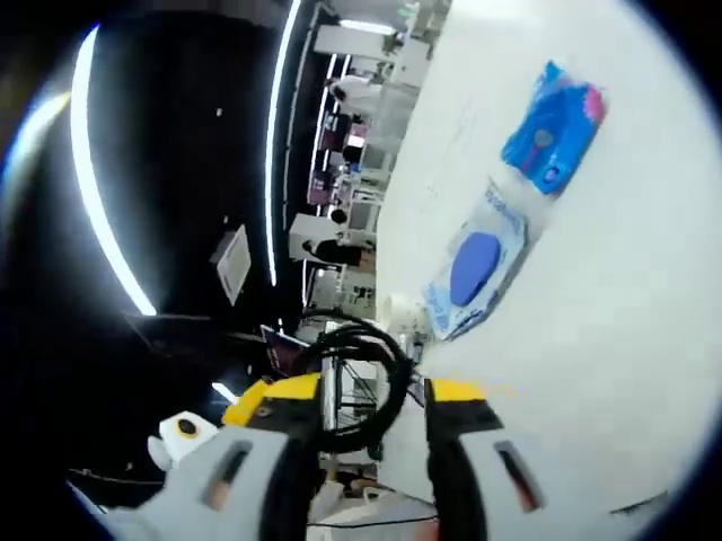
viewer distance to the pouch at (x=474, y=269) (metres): 0.3
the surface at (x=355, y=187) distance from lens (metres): 3.6
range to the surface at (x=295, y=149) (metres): 4.6
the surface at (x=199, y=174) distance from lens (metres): 2.1
